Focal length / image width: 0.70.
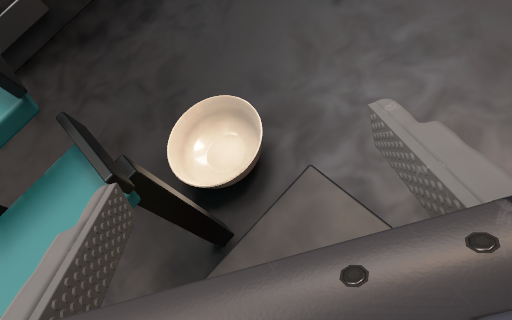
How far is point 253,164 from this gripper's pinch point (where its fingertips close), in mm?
288

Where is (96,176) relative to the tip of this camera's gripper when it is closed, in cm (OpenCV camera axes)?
(-11.4, 1.1, 11.3)

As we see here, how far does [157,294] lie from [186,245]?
0.41 m

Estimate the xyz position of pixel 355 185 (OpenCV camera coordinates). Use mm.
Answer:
(119, 30, 429)

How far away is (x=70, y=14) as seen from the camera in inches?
29.63

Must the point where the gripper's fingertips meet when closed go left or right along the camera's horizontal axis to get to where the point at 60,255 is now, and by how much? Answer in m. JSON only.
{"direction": "left", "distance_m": 0.059}

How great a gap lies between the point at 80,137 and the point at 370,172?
0.32 meters

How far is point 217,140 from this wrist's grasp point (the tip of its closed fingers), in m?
0.36

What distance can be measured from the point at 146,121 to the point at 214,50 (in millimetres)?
162

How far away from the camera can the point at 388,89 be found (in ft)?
1.54

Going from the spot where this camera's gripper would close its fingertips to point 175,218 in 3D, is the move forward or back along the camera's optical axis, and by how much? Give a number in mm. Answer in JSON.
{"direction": "forward", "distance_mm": 184}

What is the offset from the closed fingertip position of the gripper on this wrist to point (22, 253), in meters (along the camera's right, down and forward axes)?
(-0.164, 0.066, 0.104)

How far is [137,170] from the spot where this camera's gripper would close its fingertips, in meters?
0.14

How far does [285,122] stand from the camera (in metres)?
0.50

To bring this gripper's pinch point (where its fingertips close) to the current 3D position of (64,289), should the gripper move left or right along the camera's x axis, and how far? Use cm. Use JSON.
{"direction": "left", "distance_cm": 5.2}

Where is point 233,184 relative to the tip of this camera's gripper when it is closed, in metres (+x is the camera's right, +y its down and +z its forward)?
(-0.025, 0.031, 0.325)

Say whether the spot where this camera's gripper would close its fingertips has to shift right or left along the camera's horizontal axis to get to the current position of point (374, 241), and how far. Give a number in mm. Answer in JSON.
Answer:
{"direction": "right", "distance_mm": 26}

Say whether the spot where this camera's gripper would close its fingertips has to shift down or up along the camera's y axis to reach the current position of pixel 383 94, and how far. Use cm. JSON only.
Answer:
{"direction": "up", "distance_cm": 8.7}

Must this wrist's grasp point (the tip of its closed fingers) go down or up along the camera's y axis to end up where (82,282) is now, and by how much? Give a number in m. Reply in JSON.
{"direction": "down", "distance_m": 0.038}

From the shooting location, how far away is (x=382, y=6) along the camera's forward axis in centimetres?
52.8
